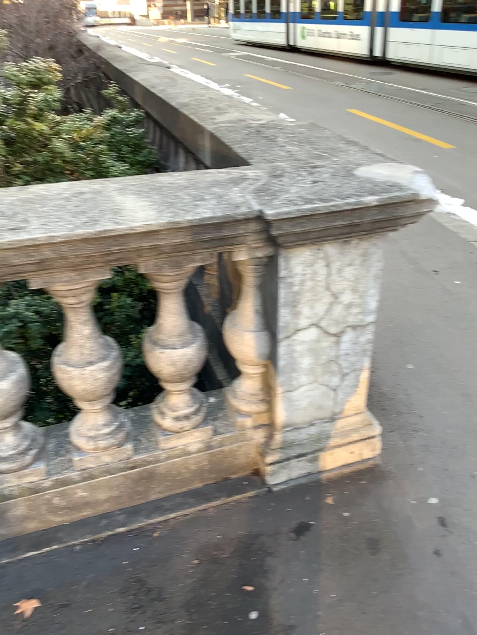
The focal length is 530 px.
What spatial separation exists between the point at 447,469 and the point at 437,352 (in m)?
0.77

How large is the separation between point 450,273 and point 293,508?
213cm

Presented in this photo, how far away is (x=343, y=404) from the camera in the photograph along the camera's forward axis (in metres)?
1.87

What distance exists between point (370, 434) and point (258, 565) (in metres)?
0.63

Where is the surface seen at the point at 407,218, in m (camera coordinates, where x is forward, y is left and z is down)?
(1.42, -0.46, -0.25)

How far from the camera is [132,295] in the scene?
104 inches

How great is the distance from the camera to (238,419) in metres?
1.83

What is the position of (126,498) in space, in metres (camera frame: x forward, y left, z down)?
(1.79, 0.38, 0.64)

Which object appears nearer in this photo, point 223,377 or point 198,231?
point 198,231

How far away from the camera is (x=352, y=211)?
4.43 feet

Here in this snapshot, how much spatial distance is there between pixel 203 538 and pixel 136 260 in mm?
948

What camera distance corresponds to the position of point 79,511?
5.73 feet

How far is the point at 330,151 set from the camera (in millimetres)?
1667

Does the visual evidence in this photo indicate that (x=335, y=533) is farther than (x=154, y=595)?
Yes

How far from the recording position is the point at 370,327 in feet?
5.65

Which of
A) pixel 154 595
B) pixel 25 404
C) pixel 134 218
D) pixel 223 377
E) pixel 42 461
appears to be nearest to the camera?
pixel 134 218

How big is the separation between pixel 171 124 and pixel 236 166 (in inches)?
52.7

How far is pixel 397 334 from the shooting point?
8.94 feet

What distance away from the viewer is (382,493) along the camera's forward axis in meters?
1.85

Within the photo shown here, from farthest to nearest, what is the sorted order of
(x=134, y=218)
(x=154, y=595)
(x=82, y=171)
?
(x=82, y=171)
(x=154, y=595)
(x=134, y=218)

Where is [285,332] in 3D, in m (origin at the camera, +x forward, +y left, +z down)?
(1.61, -0.15, 0.07)

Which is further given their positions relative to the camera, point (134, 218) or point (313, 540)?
point (313, 540)

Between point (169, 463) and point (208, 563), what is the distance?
1.11 ft
